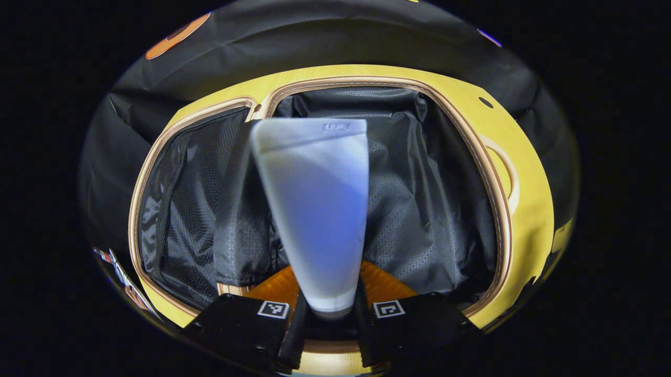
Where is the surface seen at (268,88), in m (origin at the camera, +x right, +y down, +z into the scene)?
(-0.146, -0.257, 0.282)

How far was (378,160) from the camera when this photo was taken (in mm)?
181

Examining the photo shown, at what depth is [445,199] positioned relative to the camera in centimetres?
14.7

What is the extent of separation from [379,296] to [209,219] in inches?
6.53

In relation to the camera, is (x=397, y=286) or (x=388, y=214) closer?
(x=397, y=286)

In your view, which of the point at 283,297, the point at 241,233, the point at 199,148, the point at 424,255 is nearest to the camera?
the point at 283,297

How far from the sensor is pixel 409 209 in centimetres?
15.8

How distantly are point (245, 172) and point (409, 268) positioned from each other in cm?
17.5

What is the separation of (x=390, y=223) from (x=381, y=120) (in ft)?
0.51

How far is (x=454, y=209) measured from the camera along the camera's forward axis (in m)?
0.14

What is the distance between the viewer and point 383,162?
0.18m

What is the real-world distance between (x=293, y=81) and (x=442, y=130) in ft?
0.64

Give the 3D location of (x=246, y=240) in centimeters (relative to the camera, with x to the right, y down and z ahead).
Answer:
(-6.2, 4.0, 10.1)

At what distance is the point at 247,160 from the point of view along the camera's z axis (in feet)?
0.38

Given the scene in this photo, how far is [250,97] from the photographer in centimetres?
16.6

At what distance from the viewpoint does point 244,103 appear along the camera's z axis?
173mm

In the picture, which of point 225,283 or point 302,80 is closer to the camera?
point 225,283
